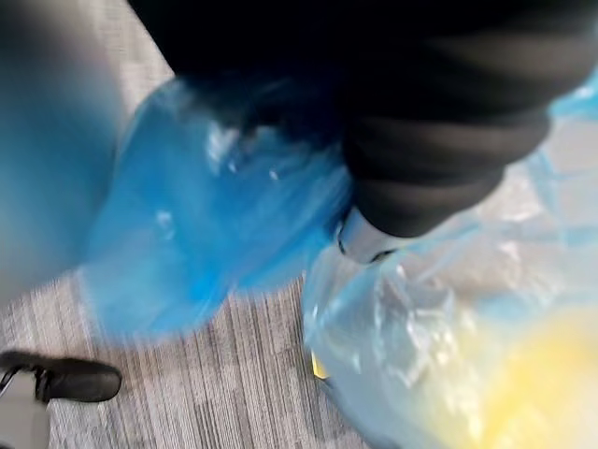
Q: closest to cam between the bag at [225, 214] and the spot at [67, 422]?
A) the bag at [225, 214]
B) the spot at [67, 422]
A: A
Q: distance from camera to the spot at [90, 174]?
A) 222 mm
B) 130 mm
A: B
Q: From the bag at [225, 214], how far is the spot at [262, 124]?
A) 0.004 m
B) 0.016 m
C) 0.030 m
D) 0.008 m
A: C
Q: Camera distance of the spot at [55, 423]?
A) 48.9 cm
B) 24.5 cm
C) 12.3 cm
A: A
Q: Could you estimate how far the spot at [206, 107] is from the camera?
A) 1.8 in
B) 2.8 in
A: B
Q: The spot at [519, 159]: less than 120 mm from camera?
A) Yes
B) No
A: A
